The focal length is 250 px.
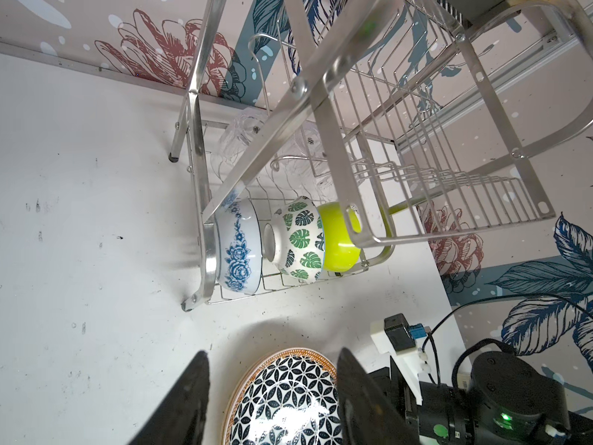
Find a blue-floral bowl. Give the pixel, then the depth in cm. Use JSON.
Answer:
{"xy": [239, 247], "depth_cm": 27.0}

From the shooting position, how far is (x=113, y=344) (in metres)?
0.289

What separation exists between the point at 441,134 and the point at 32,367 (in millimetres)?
1012

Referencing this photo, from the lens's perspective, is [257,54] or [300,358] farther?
[257,54]

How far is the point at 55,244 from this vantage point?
0.282m

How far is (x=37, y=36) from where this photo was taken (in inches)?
13.16

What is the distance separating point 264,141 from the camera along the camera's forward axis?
0.143 m

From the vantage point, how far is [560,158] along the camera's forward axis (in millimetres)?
623

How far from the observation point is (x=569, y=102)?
2.004 feet

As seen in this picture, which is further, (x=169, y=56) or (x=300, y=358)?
(x=169, y=56)

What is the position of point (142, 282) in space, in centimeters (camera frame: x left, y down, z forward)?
(21.3, 7.6, 32.6)

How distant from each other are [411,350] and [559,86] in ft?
2.256

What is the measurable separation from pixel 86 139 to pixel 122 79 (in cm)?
14.0

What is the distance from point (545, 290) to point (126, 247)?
88.5cm

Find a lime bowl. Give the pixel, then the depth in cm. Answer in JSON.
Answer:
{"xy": [339, 238], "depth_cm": 37.9}

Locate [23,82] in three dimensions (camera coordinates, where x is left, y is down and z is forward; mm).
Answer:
(384, -183, 309)

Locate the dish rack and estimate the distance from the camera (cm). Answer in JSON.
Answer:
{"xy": [341, 154], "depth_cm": 11.6}

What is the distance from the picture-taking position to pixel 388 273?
637 mm

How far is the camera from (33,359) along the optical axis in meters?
0.245

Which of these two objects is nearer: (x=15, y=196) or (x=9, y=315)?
(x=9, y=315)

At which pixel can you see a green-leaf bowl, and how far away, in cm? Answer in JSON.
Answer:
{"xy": [300, 238], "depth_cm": 32.8}
